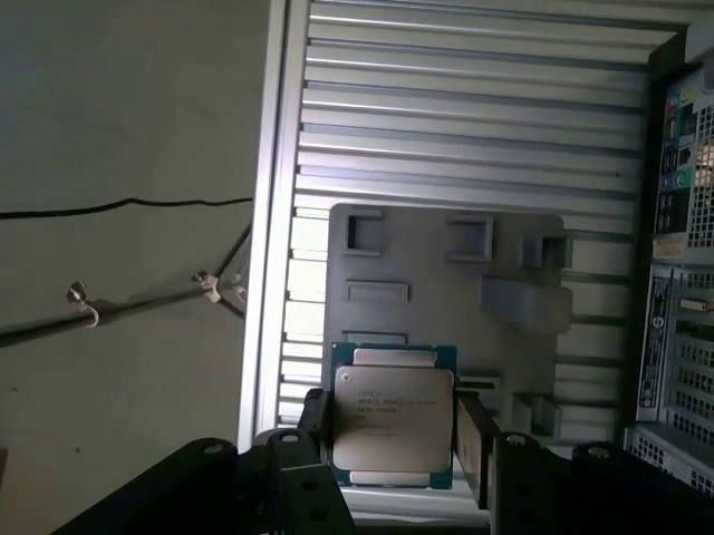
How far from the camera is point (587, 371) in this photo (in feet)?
1.362

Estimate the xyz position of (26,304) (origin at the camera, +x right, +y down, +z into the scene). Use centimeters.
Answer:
(-95.1, 9.2, 125.0)

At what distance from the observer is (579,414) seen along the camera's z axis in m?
0.417

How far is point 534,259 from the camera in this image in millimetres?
374

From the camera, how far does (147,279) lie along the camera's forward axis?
48.82 inches

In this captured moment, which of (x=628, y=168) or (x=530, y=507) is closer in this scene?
(x=530, y=507)

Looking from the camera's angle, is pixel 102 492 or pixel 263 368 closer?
pixel 263 368

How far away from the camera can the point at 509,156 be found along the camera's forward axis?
41.0cm

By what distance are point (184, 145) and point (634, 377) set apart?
119.9 centimetres

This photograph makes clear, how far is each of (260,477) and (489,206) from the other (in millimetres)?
356

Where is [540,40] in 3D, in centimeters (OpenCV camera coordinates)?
(16.9, -21.6, 40.5)

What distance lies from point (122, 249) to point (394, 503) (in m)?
1.114

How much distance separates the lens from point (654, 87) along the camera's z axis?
0.388m

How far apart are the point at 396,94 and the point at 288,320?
9.24 inches

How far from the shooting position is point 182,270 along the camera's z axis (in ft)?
4.058

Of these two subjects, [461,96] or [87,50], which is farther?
[87,50]

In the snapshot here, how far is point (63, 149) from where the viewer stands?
1.233 meters

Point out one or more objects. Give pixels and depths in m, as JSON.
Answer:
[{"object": "cpu", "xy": [393, 428], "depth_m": 0.158}, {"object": "grey plastic tray", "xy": [446, 302], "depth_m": 0.408}]
